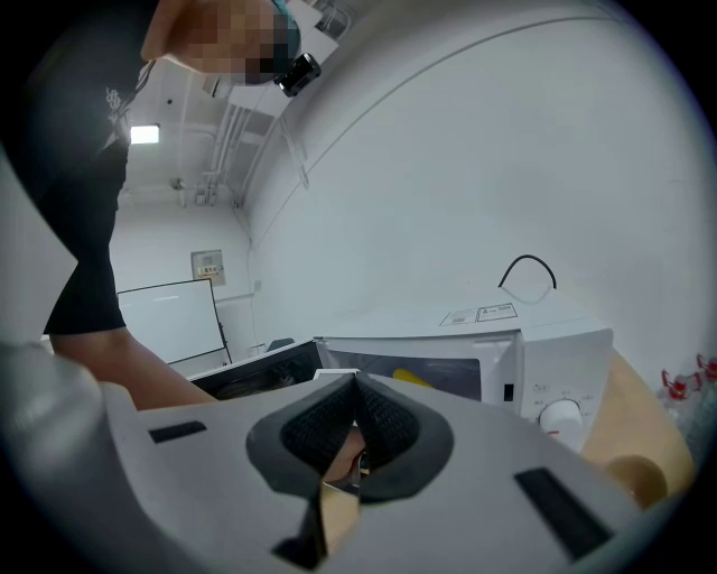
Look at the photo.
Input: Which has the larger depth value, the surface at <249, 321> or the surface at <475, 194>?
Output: The surface at <249, 321>
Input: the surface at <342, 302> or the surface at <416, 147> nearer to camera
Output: The surface at <416, 147>
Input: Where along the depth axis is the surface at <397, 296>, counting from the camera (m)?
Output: 0.775 meters
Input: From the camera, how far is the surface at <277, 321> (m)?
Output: 1.741 meters
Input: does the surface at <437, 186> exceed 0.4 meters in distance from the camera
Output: Yes
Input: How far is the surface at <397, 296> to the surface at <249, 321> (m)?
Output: 2.024 meters
